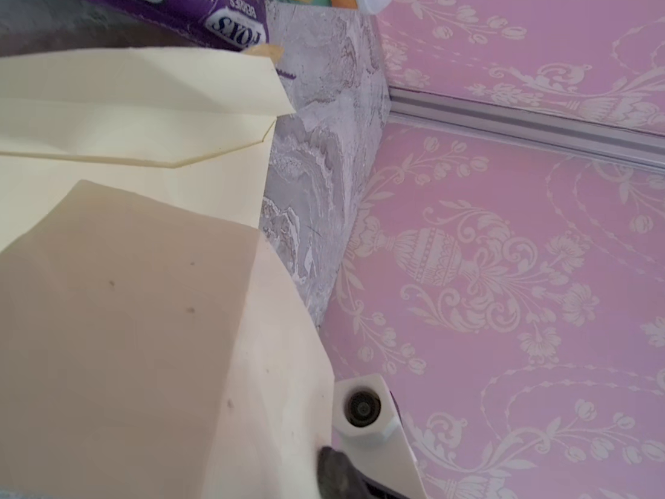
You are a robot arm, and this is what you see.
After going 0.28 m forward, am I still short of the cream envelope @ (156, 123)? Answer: no
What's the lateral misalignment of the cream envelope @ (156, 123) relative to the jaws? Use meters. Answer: 0.059 m left
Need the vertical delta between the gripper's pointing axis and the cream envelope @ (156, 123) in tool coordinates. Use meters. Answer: 0.046 m up
